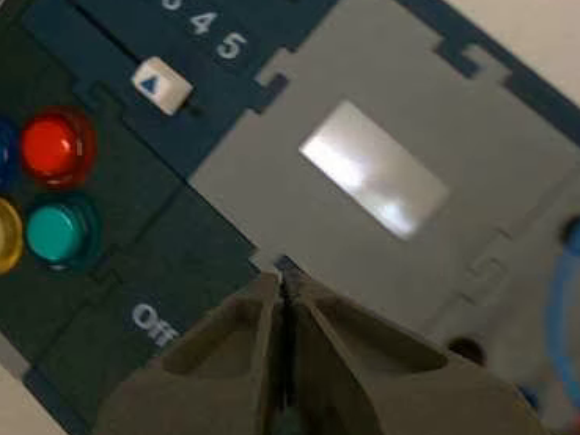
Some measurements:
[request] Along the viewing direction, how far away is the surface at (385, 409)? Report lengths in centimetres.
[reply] 8.1cm
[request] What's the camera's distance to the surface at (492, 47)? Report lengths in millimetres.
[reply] 230mm
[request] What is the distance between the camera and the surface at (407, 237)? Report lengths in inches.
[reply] 9.4in
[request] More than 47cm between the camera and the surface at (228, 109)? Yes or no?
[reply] No
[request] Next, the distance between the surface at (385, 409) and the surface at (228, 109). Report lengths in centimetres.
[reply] 18.2cm
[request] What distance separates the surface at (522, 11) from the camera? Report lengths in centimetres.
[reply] 30.8cm
